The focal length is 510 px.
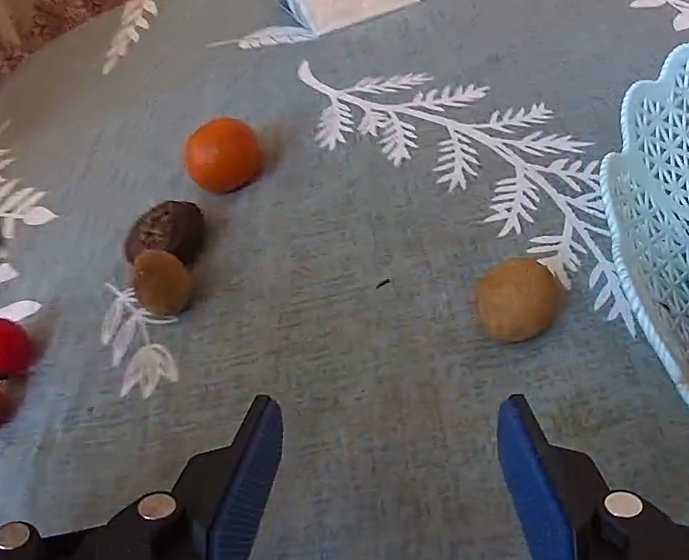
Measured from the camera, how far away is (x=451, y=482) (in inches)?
5.41

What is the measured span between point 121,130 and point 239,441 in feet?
1.049

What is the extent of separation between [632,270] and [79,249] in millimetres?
271

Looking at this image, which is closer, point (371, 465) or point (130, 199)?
point (371, 465)

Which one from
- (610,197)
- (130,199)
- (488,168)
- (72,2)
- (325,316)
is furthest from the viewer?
(72,2)

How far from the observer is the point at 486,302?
0.157 metres

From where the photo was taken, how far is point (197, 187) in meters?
0.270

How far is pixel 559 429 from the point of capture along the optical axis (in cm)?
13.9

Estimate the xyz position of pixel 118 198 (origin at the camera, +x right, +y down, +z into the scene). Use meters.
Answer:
(-0.137, -0.048, 0.286)

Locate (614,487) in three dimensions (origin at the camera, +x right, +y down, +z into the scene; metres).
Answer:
(0.075, 0.059, 0.122)

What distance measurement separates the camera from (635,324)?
15.4 cm

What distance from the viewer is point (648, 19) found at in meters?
0.275

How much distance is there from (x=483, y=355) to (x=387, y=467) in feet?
0.160

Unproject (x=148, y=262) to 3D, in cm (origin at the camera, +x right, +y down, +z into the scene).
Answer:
(-8.2, -0.7, 20.3)

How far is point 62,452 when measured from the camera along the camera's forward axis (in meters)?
0.178

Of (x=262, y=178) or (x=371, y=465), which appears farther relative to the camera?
(x=262, y=178)

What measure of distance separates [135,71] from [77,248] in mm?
233

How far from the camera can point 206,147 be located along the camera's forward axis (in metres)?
0.243

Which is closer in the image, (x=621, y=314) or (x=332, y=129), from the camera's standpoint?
(x=621, y=314)

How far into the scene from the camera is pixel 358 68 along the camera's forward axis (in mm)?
307

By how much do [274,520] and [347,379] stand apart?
2.11 inches

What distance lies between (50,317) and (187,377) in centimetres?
10.4

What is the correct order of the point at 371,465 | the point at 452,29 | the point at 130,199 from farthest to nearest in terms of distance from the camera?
the point at 452,29, the point at 130,199, the point at 371,465
